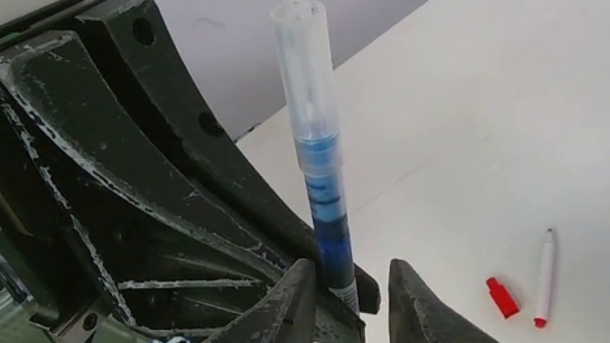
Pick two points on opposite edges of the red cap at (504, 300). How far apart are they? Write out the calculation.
Physical size ≈ 3.6 cm
Edge pixels: (489, 278), (514, 315)
Size in the image = √((514 - 489)² + (315 - 278)²) = 45 px
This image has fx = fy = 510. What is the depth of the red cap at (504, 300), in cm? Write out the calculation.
Depth = focal length × physical size / size in the image = 510 × 3.6 / 45 = 40.8 cm
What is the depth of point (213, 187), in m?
0.152
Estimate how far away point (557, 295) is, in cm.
39.7
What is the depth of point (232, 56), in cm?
68.0
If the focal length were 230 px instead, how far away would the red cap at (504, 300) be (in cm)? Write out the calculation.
Depth = focal length × physical size / size in the image = 230 × 3.6 / 45 = 18.4 cm
